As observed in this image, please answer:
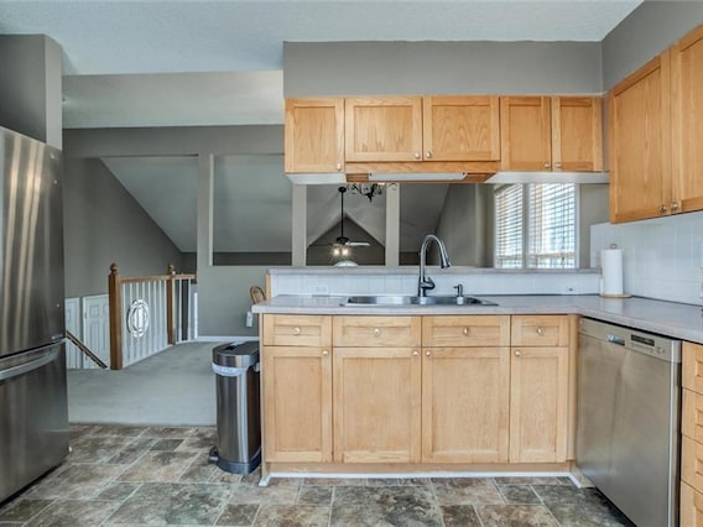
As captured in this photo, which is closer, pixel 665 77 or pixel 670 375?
pixel 670 375

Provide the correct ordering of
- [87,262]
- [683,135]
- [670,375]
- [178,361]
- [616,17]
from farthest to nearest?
[87,262] → [178,361] → [616,17] → [683,135] → [670,375]

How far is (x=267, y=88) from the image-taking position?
373 cm

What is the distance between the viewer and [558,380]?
201cm

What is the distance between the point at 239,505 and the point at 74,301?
474 cm

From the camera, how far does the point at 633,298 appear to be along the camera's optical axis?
2323 mm

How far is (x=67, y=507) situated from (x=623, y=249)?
333 centimetres

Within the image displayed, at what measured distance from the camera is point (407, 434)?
2021 mm

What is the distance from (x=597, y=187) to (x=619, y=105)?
0.57 m

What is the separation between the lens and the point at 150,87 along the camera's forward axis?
3697mm

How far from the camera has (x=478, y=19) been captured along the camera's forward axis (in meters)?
2.24

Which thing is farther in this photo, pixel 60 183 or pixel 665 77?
pixel 60 183

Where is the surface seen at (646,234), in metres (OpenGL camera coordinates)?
(1.73, 0.17, -2.28)

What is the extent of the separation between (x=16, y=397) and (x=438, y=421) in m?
2.08

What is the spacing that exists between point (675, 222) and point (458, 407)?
5.01ft

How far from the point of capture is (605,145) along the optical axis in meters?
2.36

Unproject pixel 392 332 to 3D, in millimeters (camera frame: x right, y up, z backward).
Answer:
(212, -349, -2003)

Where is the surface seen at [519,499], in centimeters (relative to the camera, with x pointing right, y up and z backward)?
(81, -113, -188)

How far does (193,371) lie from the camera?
4.02 meters

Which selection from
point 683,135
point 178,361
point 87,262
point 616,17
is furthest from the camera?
point 87,262

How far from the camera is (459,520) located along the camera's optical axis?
173cm

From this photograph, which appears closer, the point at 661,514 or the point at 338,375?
the point at 661,514

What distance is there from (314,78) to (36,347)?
84.3 inches
